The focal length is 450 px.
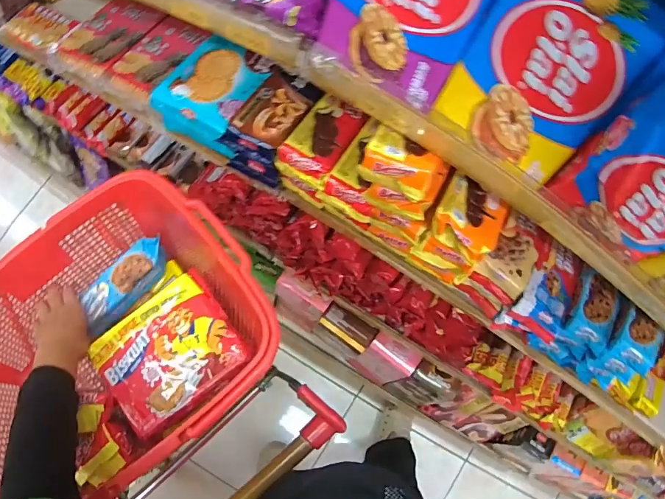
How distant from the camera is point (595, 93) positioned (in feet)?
0.889

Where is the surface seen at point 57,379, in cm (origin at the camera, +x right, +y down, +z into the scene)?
(-25.1, 11.8, 34.9)

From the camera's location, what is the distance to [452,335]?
710 millimetres

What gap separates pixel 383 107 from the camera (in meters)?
0.380

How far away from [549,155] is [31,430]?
0.482 meters

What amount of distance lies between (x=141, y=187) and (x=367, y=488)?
0.408m

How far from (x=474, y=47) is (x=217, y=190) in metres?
0.475

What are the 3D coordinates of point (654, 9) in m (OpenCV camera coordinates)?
(0.210, -0.155, 0.205)

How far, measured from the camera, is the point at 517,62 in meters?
0.290

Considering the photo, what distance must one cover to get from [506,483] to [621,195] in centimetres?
113.3

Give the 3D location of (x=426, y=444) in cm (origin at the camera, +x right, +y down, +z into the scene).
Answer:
(26.1, 51.7, 111.9)

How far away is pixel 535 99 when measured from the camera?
0.989 feet

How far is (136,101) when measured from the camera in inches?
22.30

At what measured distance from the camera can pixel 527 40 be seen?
0.898 feet

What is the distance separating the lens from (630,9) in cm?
21.6

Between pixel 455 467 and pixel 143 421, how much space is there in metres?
0.989

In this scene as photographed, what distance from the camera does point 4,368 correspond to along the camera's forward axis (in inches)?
19.20
